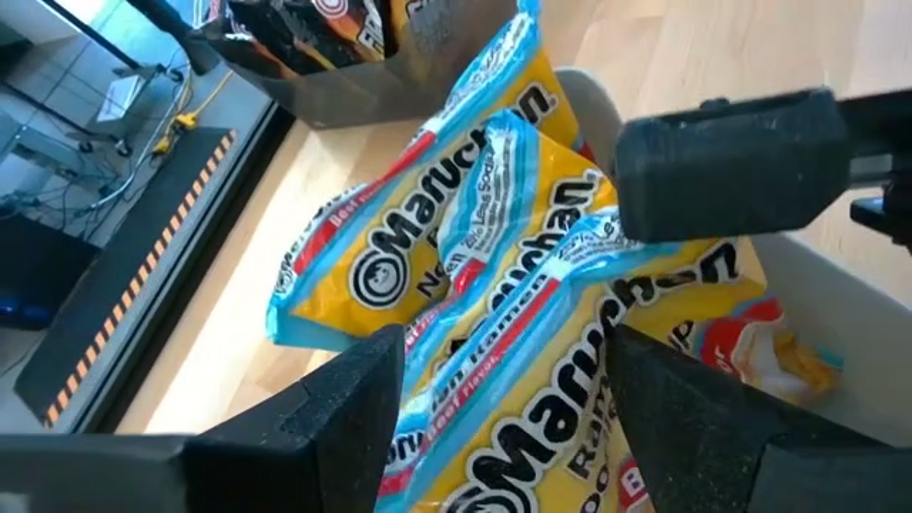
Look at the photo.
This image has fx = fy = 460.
Tell me which way, left or right, the TCP should go for the ramen packet @ (362, 277). Answer: Left
Robot, how far forward along the gripper's axis is the ramen packet @ (362, 277) from your fingertips? Answer: 0.042m
